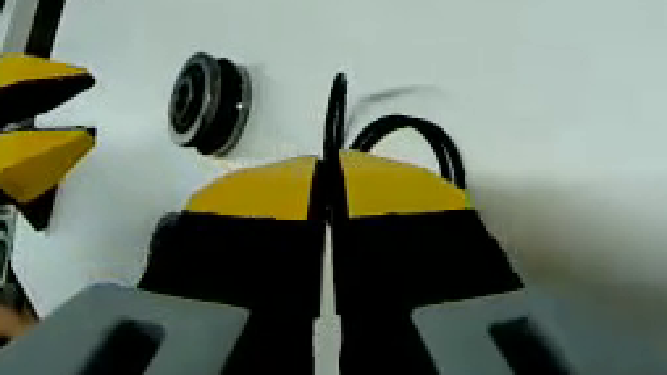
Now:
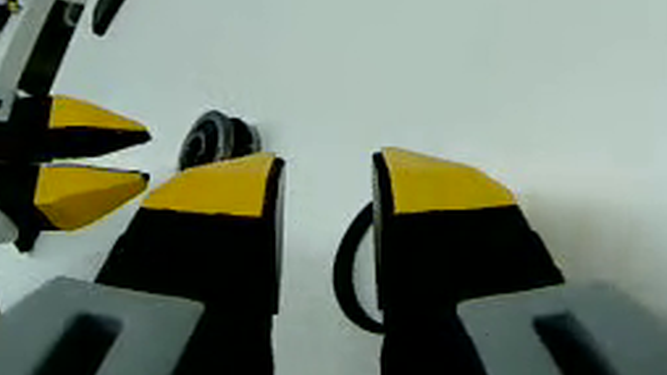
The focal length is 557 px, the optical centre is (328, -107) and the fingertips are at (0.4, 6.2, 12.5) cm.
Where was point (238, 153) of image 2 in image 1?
[227, 100]
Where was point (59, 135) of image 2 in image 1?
[4, 96]
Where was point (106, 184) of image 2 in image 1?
[53, 145]
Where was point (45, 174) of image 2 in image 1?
out of view
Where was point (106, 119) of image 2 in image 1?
[48, 69]
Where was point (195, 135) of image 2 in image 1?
[182, 82]
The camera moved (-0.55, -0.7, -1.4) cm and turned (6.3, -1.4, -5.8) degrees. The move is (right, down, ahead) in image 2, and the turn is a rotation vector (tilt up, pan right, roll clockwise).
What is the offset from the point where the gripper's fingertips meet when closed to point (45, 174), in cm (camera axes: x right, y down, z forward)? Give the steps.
Same point in image 1: out of view, so can't triangulate
Depth by eye ≈ 19.2 cm
Right of the camera ≈ -12.0 cm
Down from the camera ≈ 11.9 cm
Offset = (right, down, depth) − fingertips = (-12.0, 11.9, 19.2) − (0.4, 6.2, 12.5) = (-12.4, 5.7, 6.7) cm
Between the fingers? no
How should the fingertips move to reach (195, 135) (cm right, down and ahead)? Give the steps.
Same point in image 1: (182, 82)
Lens distortion: too large to triangulate
Depth by eye ≈ 22.9 cm
Right of the camera ≈ -6.0 cm
Down from the camera ≈ 10.9 cm
Offset = (right, down, depth) − fingertips = (-6.0, 10.9, 22.9) − (0.4, 6.2, 12.5) = (-6.4, 4.7, 10.4) cm
Between the fingers? no
